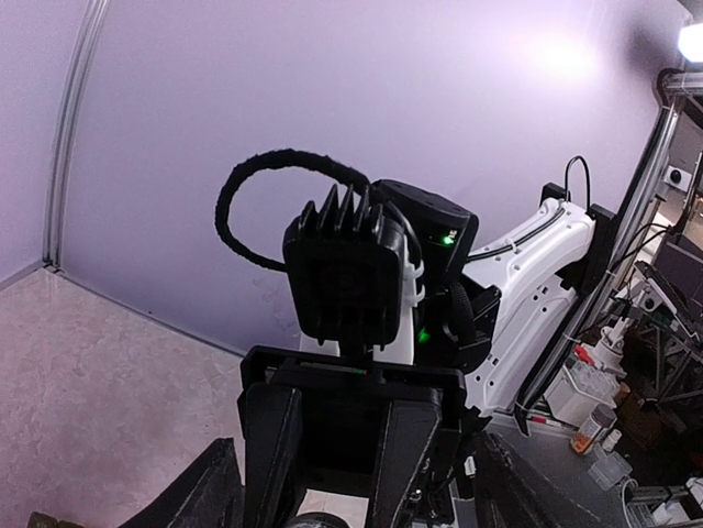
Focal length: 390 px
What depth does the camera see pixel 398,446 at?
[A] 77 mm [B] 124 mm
B
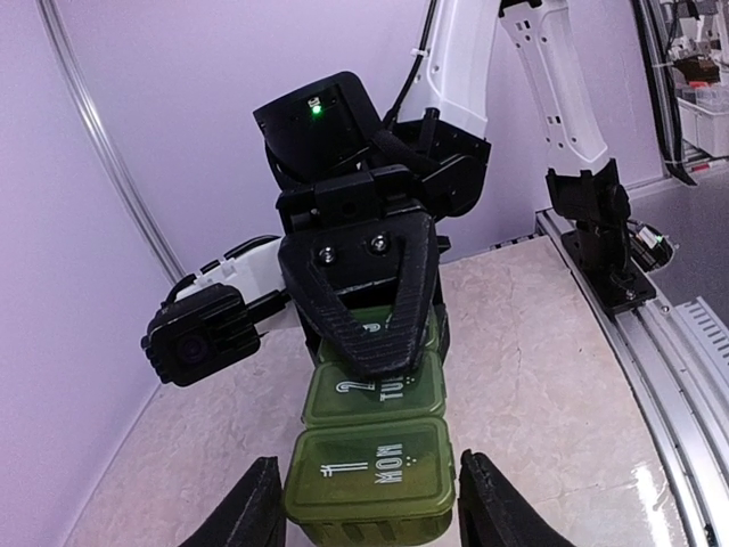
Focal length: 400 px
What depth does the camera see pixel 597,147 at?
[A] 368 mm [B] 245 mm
A
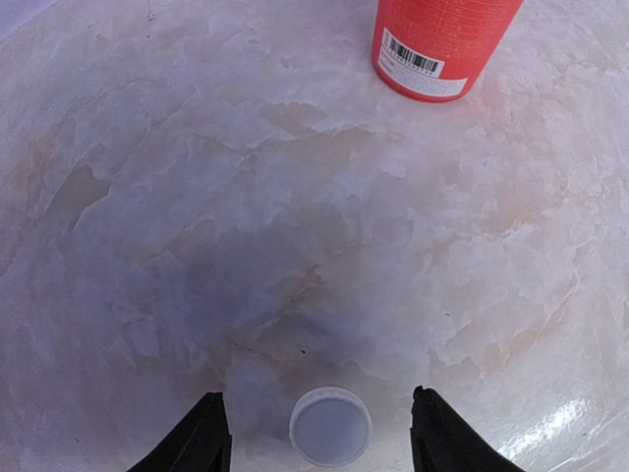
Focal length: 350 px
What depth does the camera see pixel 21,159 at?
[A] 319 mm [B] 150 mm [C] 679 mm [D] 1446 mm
B
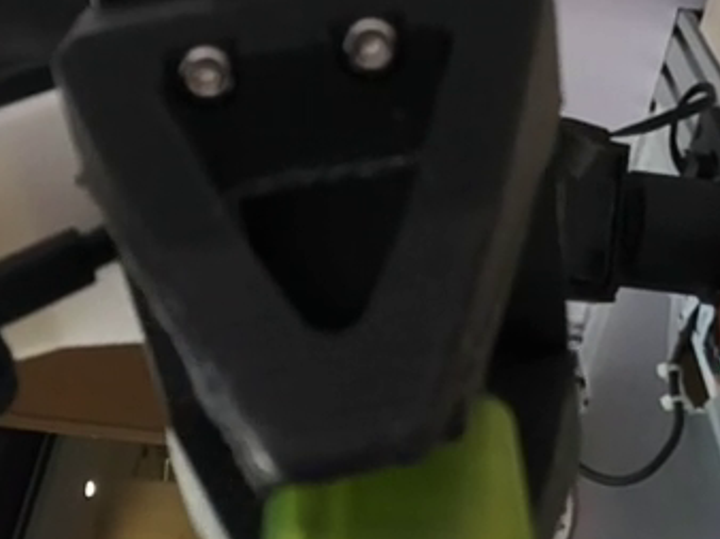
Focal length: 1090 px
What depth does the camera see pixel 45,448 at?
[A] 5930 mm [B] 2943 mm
A
